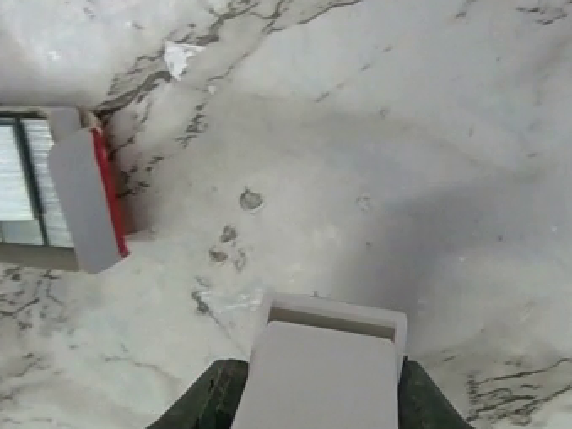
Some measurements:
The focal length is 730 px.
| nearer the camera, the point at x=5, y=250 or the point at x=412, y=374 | the point at x=412, y=374 |
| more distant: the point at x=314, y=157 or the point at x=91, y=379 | the point at x=91, y=379 |
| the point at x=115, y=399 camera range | 0.225 m |
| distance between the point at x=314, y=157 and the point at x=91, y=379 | 0.103 m |
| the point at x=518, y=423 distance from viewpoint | 0.187 m |
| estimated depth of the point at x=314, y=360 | 0.132 m |
